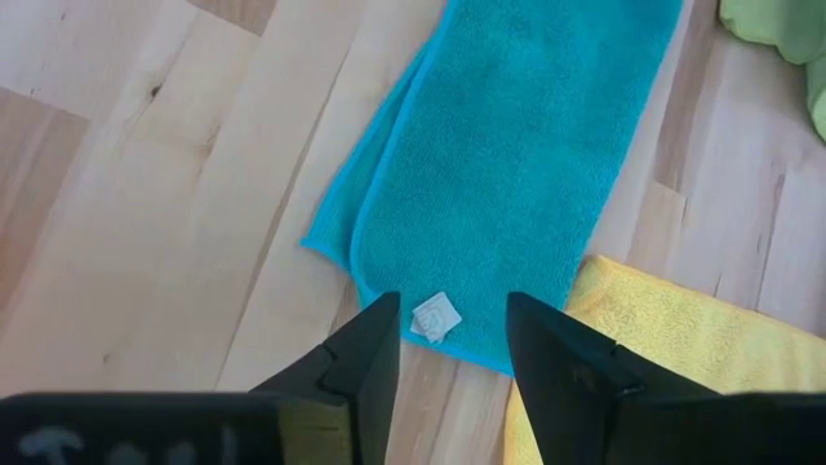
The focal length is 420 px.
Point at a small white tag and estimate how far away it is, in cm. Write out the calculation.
Location: (438, 317)
Edge pixels: (414, 333), (453, 308)
Span in the image = sqrt((453 - 414)^2 + (333 - 308)^2) = 46 px
Real span: about 2.6 cm
Distance from the camera = focal length * real span / span in the image = 420 * 2.6 / 46 = 23.7 cm
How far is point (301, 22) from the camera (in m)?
0.226
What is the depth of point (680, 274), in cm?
29.9
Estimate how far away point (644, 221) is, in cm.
29.1
